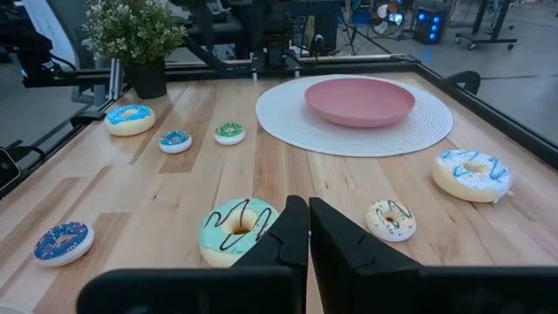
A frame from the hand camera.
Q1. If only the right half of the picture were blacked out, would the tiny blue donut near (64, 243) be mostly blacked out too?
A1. no

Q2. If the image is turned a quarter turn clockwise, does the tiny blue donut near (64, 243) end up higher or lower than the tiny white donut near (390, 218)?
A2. higher

